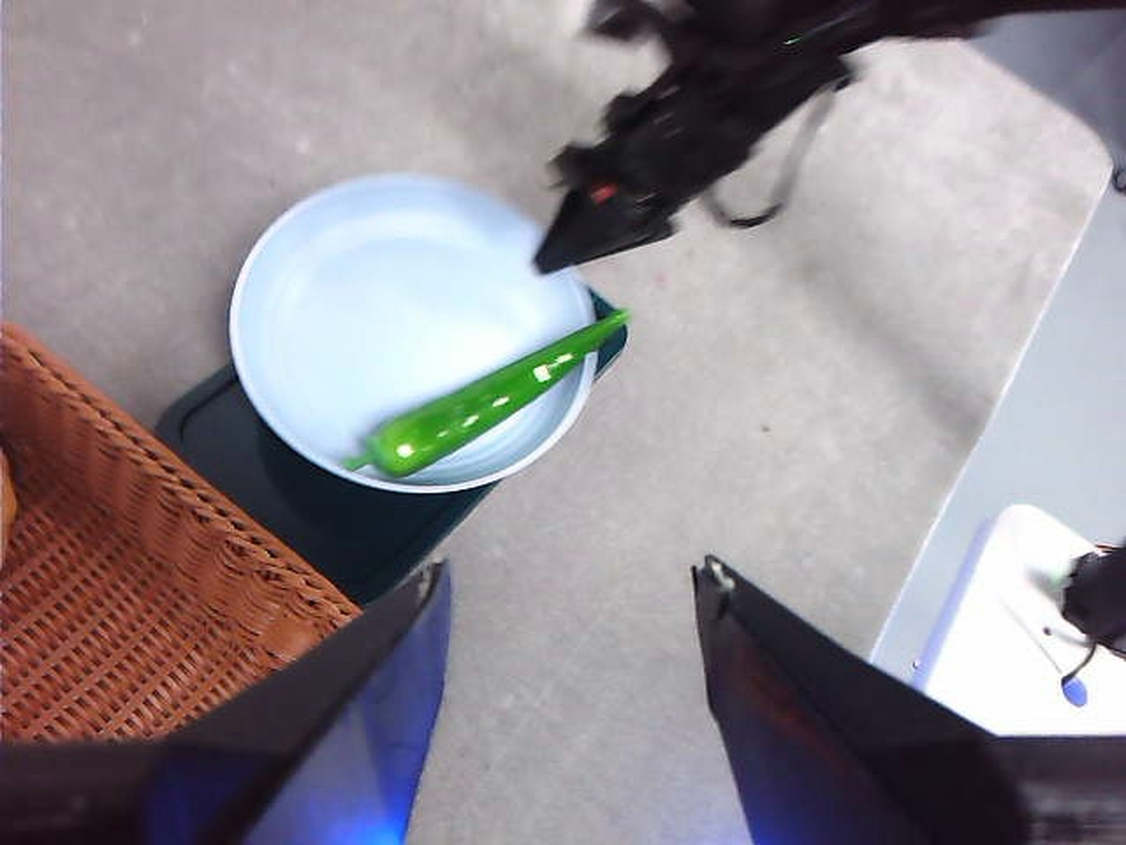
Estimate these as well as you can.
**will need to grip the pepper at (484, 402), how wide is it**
2.9 cm, roughly.

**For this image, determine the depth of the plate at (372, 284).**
51.5 cm from the camera.

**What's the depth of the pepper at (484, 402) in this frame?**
46.8 cm or so.

